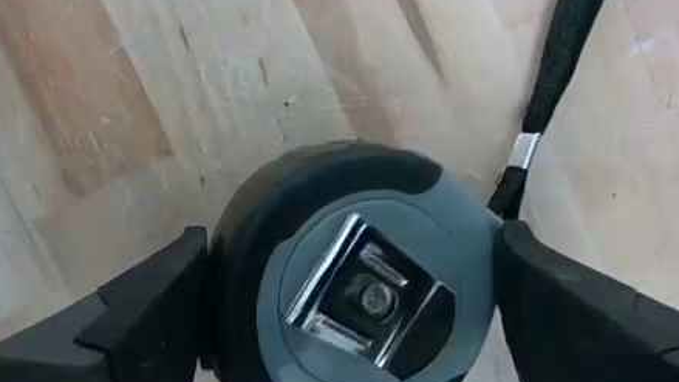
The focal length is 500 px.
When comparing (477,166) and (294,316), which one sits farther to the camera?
(477,166)

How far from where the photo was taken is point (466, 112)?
0.102 m

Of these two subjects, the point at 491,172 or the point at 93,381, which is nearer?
the point at 93,381

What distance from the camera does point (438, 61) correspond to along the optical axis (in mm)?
100

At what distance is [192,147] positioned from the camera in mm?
103

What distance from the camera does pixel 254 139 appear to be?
103 mm

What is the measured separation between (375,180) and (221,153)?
3.5 centimetres

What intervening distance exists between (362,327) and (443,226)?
2.2 centimetres

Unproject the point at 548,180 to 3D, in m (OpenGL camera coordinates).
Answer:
(0.043, 0.002, -0.106)

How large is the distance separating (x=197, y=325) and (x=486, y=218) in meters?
0.056

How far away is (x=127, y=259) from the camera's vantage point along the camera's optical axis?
10.8 centimetres

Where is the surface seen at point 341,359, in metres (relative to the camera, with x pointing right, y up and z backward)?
(0.000, -0.029, -0.087)

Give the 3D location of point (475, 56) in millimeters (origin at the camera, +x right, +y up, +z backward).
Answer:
(27, 27, -100)

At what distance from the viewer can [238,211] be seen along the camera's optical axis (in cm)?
9.2

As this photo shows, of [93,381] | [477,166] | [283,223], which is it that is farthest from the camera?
[477,166]

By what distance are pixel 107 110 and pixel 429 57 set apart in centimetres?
6.7

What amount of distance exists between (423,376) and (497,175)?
0.140 ft

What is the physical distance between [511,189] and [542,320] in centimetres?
3.0

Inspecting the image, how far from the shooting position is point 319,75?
0.100 metres

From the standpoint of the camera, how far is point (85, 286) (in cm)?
10.9

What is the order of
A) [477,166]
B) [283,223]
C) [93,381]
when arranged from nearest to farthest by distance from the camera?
[93,381] → [283,223] → [477,166]

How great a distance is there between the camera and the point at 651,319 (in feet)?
0.232

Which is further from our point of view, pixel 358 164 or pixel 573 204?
pixel 573 204
